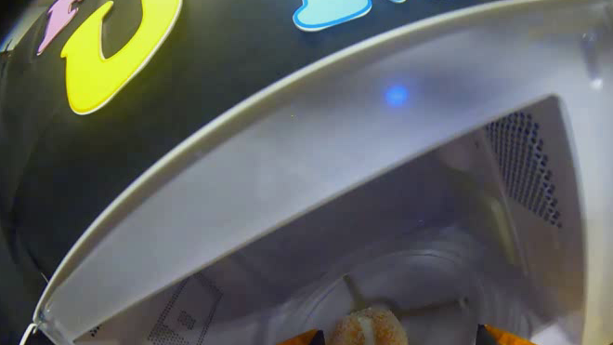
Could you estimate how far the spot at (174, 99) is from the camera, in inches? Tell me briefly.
Around 16.9 in.
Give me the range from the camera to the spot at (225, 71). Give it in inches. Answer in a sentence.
I'd estimate 16.3 in.
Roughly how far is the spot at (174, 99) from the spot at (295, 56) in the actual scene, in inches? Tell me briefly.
About 8.0 in.
